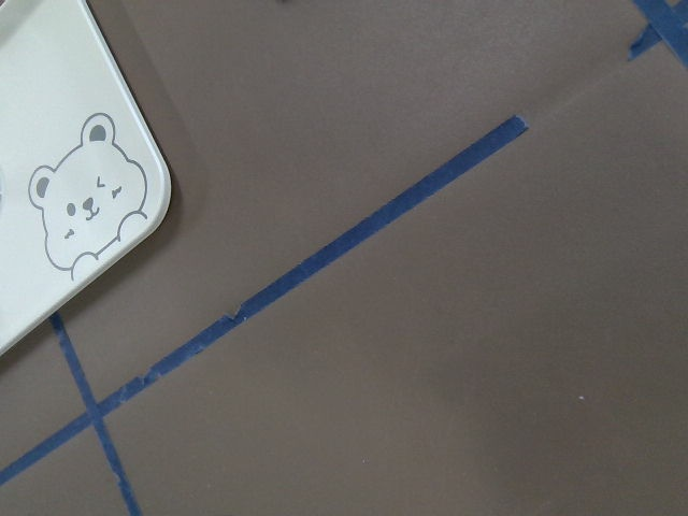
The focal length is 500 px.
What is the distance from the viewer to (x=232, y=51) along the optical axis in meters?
0.31

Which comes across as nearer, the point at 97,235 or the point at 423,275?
the point at 423,275

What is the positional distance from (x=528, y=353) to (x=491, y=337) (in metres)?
0.02

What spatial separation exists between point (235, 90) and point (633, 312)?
247mm

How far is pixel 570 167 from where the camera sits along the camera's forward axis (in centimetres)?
23.4

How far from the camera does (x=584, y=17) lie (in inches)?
9.20

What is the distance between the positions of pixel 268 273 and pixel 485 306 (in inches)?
4.89

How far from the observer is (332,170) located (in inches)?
10.97

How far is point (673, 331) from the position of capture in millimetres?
216

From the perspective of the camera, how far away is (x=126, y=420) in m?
0.33

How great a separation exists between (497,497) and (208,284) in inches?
7.81

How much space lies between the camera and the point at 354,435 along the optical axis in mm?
268

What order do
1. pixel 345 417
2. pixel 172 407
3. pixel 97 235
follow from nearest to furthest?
pixel 345 417 < pixel 172 407 < pixel 97 235

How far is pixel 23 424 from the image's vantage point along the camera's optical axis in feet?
1.19

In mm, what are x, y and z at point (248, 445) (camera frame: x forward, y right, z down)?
(292, -57, 111)

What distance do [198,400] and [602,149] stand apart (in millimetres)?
262

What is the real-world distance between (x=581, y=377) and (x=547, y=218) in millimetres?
75

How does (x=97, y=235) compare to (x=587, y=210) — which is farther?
(x=97, y=235)

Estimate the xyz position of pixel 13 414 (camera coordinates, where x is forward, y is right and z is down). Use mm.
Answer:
(367, -246, 117)

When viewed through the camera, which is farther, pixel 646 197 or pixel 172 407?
pixel 172 407

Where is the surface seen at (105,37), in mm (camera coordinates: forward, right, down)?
(347, -167, -153)

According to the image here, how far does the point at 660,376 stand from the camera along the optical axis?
218 millimetres

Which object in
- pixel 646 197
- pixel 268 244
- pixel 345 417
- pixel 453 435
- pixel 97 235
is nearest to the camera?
pixel 646 197
